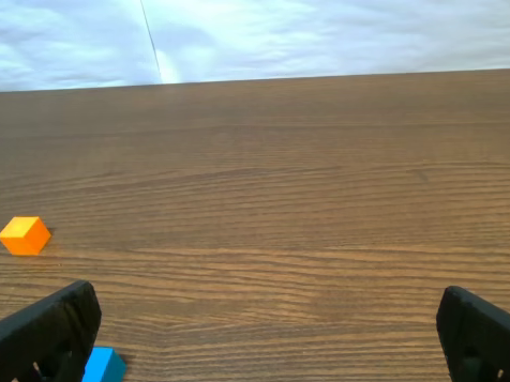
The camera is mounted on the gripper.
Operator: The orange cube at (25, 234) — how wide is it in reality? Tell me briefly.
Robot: 3.8 cm or so.
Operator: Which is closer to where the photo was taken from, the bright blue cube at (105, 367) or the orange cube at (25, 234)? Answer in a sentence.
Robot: The bright blue cube sits closer.
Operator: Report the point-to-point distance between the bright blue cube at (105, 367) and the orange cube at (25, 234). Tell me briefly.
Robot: Just about 17.5 cm.
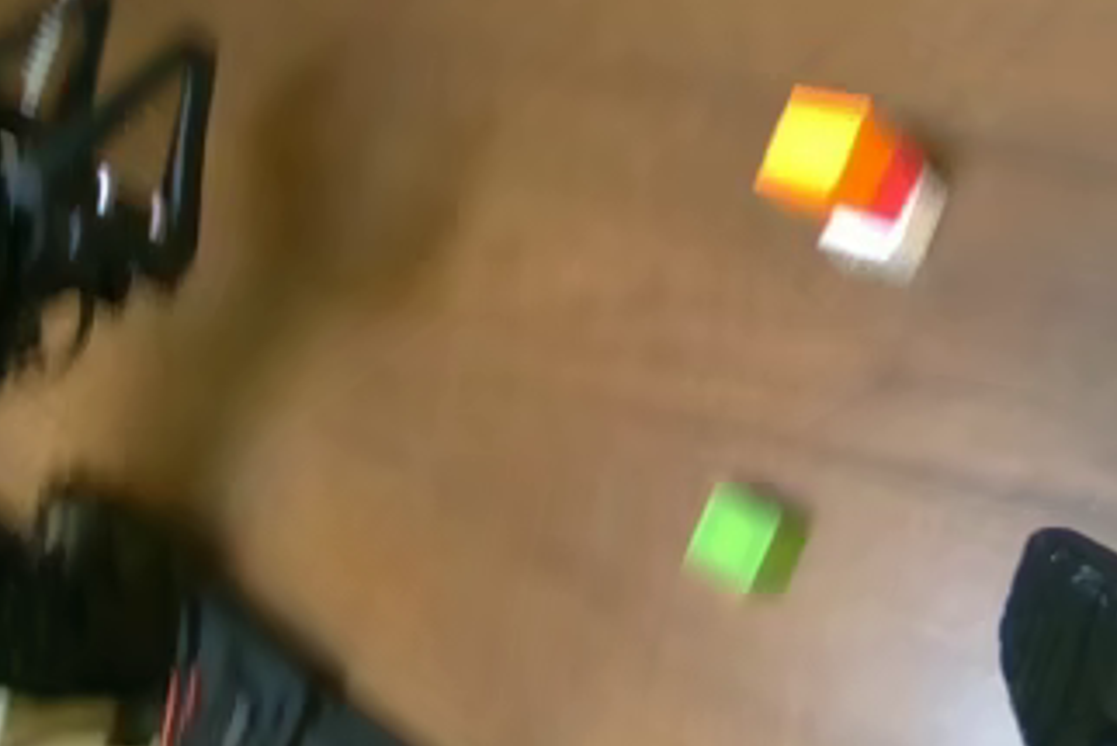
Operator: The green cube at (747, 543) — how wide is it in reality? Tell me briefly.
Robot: 3.4 cm or so.
